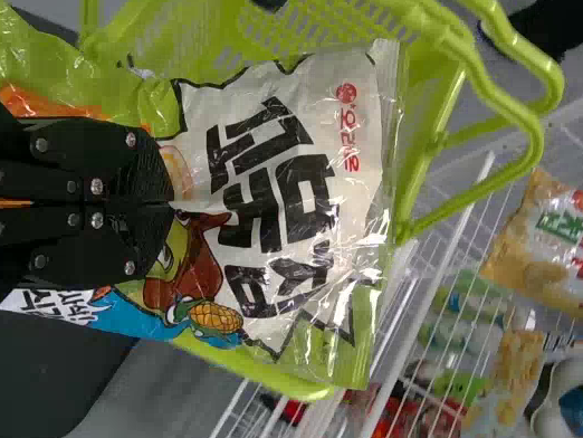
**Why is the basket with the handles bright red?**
The basket is actually lime green, not red.

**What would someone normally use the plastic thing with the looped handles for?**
Carrying items while shopping

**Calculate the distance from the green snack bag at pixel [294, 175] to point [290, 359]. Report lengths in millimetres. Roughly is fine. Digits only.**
76

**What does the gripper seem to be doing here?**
It seems to be putting a snack bag into a shopping basket or taking it out.

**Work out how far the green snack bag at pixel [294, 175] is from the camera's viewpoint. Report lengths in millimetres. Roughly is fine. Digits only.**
181

